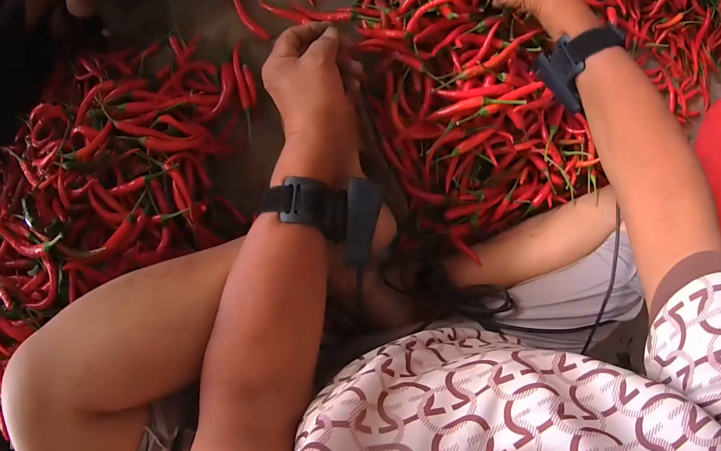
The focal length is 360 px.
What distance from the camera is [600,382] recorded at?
170mm

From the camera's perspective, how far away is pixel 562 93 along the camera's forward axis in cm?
29.8

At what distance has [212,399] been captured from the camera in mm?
217

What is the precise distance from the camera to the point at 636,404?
0.462 ft

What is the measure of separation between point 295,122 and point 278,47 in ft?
0.255

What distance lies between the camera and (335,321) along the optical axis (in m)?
0.441

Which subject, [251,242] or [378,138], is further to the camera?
[378,138]

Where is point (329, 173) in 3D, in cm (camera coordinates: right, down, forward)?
(-2.6, -4.3, 30.1)

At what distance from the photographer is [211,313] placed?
0.260m

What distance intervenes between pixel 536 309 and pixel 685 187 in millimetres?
234

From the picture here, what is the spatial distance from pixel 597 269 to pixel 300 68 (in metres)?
0.383

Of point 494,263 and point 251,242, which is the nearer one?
point 251,242

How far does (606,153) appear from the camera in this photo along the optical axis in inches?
9.50

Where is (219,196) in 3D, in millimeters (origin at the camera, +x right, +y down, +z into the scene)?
(-172, -33, 414)

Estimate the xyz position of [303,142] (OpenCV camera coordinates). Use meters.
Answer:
(-0.047, -0.065, 0.284)

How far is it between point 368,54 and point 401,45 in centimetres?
4.5

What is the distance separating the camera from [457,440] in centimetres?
16.8

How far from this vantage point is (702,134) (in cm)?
43.0

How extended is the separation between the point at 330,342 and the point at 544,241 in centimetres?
29.0

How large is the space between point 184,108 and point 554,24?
0.388 meters
